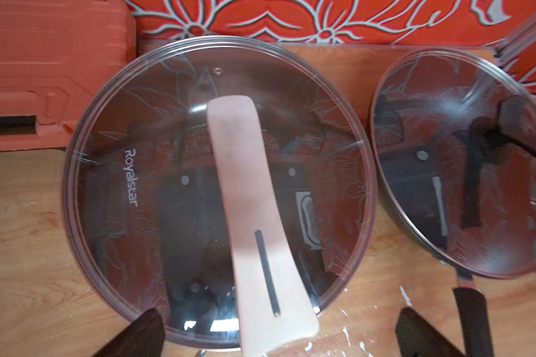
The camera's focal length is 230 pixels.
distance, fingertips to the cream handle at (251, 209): 0.091 m
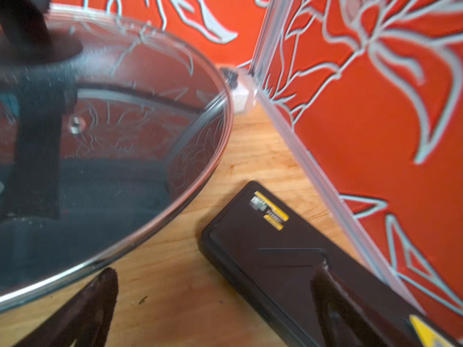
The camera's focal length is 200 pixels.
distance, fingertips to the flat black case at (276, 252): 0.096 m
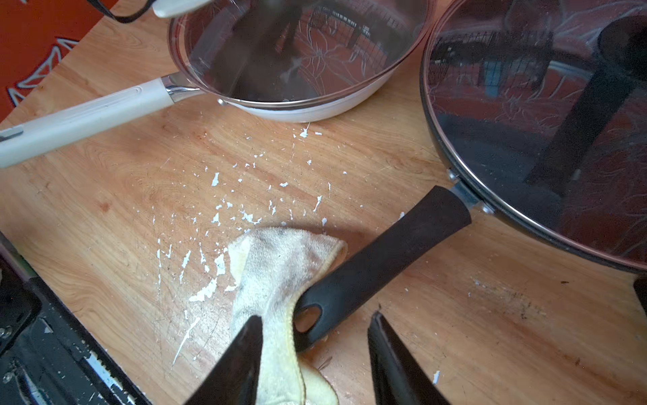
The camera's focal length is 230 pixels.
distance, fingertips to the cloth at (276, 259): 0.148 m
